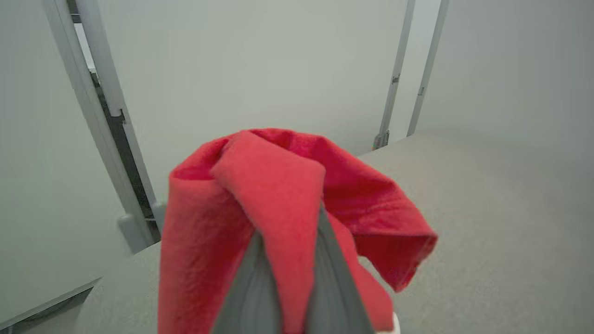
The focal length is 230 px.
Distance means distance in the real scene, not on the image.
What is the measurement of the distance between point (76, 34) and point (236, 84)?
324 millimetres

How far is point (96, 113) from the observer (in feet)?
1.493

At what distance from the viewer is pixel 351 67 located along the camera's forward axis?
826 mm

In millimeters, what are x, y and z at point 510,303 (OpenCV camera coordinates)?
(267, 171, 263)

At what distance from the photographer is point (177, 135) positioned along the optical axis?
0.571 metres

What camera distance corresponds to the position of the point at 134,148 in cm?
52.5

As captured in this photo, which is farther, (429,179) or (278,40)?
(278,40)

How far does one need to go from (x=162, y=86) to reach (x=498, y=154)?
919 millimetres

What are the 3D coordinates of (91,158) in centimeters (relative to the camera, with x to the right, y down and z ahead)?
(-44.0, -1.5, 47.8)

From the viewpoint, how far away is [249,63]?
602 millimetres

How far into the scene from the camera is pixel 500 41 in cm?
68.0

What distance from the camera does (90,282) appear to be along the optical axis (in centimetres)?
57.7

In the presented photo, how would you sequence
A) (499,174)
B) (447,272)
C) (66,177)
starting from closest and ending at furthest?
(447,272)
(66,177)
(499,174)

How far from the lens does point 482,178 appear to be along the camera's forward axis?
0.515 meters

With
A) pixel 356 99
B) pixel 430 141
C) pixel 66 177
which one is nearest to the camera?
pixel 66 177

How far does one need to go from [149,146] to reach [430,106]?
105.0cm

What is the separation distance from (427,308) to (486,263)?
0.134m

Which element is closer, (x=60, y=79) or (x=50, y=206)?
(x=60, y=79)

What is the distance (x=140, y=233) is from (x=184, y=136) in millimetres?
300

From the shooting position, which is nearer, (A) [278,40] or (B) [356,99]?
(A) [278,40]

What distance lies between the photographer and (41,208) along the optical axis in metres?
0.452

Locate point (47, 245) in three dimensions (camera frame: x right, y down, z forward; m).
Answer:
(-0.560, 0.181, 0.482)

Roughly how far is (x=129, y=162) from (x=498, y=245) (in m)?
0.751
